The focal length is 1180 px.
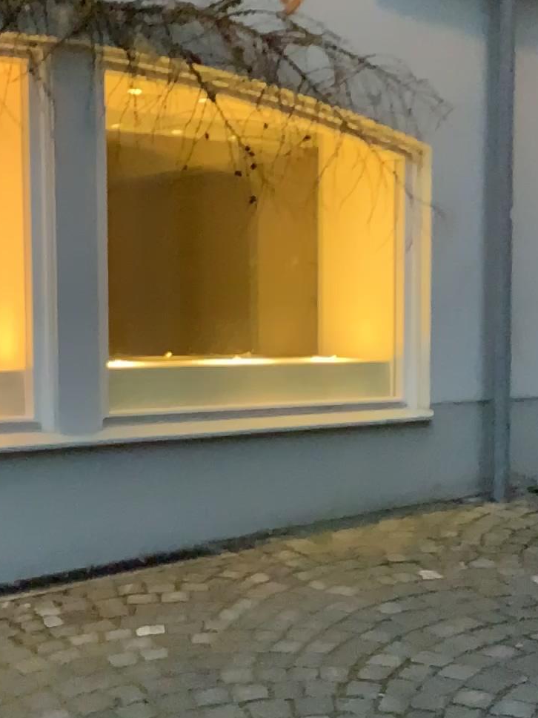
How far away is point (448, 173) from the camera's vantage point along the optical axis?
16.3 feet

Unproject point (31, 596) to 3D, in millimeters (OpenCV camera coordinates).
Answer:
(-752, 751, 3735)

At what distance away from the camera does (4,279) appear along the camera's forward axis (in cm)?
418

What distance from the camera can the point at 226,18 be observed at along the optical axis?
172 inches

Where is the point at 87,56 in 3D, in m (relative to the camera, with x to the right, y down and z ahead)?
(-0.63, -1.05, 4.12)

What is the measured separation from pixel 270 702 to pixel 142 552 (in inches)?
53.9

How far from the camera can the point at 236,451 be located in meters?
4.53

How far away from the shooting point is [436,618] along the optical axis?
3.51m

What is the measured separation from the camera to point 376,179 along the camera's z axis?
189 inches

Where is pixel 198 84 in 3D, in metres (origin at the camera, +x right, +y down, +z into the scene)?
(-0.25, -0.97, 4.21)

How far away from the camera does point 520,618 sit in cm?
350

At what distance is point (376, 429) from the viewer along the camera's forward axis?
4.88 m

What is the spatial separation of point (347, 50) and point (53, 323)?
164cm

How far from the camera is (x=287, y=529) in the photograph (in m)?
4.54
